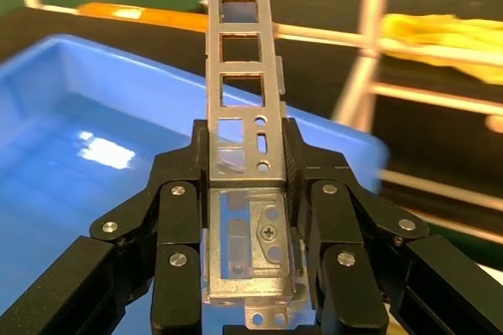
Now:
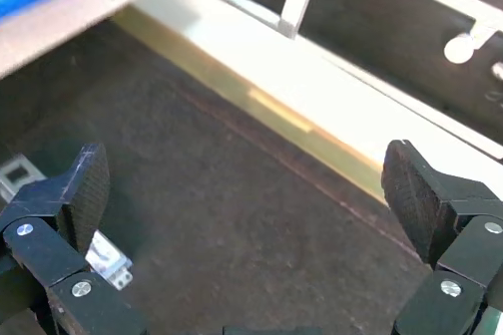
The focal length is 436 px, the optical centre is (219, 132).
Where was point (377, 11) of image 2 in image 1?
[409, 103]
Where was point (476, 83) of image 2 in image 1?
out of view
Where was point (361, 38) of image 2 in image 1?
[405, 137]
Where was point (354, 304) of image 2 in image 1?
out of view
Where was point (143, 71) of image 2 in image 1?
hidden
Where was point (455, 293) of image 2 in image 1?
on the gripper
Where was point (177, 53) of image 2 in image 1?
hidden
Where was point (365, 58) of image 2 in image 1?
[416, 157]
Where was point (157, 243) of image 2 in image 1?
out of view
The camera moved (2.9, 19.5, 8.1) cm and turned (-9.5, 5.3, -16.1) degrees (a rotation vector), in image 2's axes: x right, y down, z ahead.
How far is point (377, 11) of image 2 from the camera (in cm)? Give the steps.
Same point in image 1: (409, 103)
Lens distortion: small
Corrected for the turn = (409, 103) rotated by (9.5, -5.3, 16.1) degrees = (376, 80)
Shift in y = 80 − 11 = 69 px
Pixels from centre = 80 − 132 = -52 px
Depth = (focal length × move down − pixels from centre × move ahead) ÷ shift = (436 × 19.5 − (-52) × 8.1) ÷ 69 = (8502 − (-421.2)) ÷ 69 = 8923.2 ÷ 69 = 129.3 cm
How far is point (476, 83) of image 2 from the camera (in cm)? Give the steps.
Same point in image 1: out of view, so can't triangulate
Estimated depth ≈ 113.9 cm
